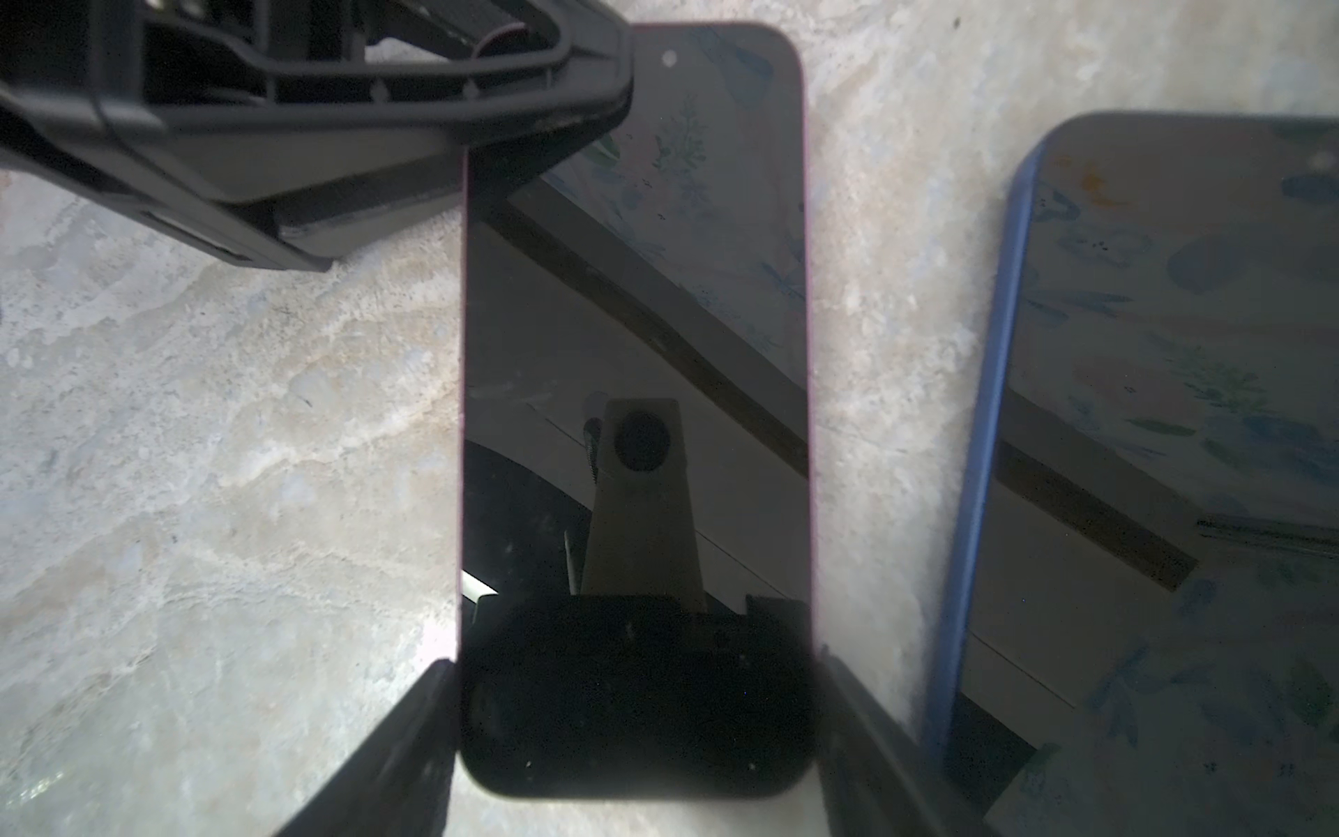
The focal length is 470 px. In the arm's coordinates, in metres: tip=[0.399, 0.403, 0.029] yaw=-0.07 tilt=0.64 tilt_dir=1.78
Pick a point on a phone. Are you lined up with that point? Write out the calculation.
Phone: at (639, 646)
Spot straight below the gripper: (628, 687)
Offset right in the image ≈ 0.002 m
Offset up in the image ≈ 0.008 m
Image right, in the arm's axes = (cos(yaw), sin(yaw)) = (cos(-0.07), sin(-0.07)) = (0.998, -0.070)
Image up, in the arm's axes = (-sin(yaw), cos(yaw)) = (0.070, 0.998)
Move = offset right × image right + offset up × image up = 0.002 × (0.998, -0.070) + 0.008 × (0.070, 0.998) = (0.003, 0.008) m
Target = tip + move = (0.399, 0.403) + (0.003, 0.008) = (0.402, 0.411) m
Length of the move = √(0.003² + 0.008²) = 0.009 m
Lined up (within 0.02 m)? 0.009 < 0.02, so yes
